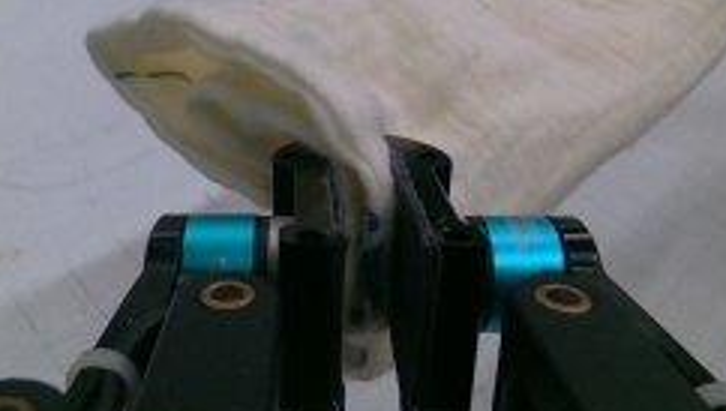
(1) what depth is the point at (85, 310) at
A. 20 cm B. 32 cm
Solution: A
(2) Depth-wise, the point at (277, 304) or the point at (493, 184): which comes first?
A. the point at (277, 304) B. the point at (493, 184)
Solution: A
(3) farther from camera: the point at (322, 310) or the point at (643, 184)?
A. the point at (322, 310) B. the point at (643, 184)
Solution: B
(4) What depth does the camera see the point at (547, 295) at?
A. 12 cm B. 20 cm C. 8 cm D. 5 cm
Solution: C
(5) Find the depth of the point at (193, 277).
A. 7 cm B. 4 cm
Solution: A
